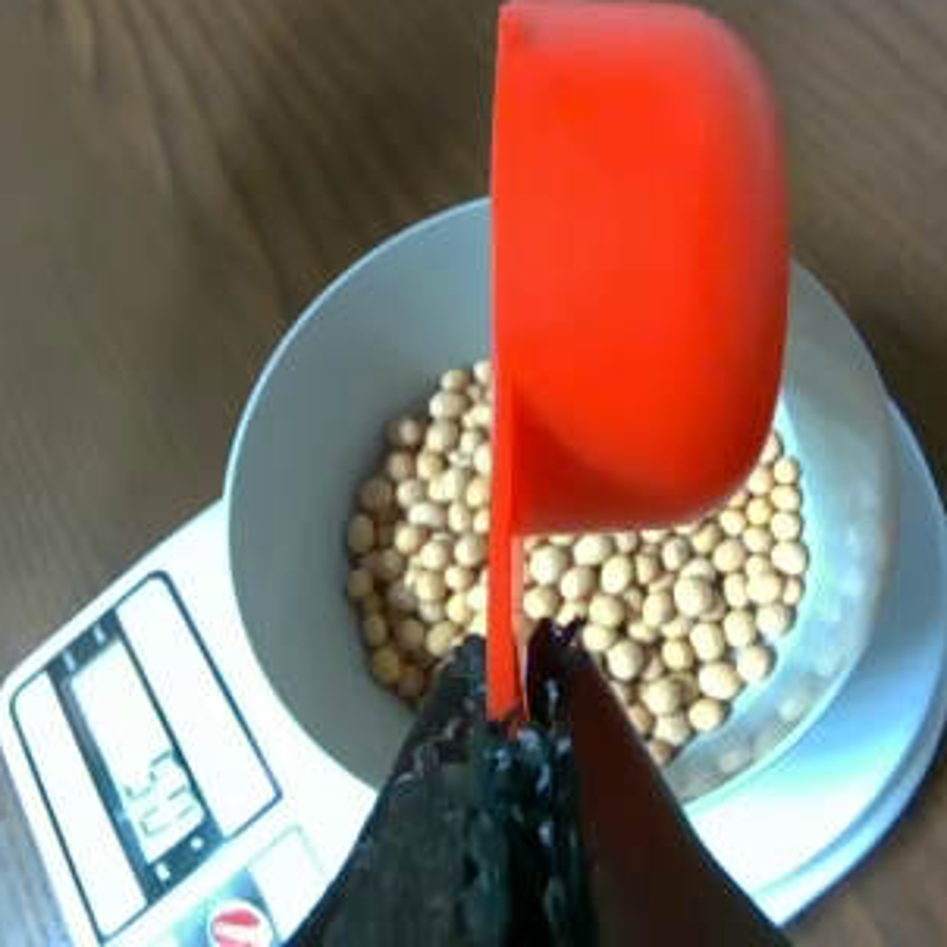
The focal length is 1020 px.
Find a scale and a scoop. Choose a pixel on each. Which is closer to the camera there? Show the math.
Scale: at (195, 810), depth: about 23.4 cm
Scoop: at (641, 243), depth: about 9.5 cm
Depths: 9.5 < 23.4
Closer to the camera: scoop
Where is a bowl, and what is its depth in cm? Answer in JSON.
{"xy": [396, 324], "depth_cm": 21.7}
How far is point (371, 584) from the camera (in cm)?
21.3
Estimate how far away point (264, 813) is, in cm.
22.8
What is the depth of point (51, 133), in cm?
37.5
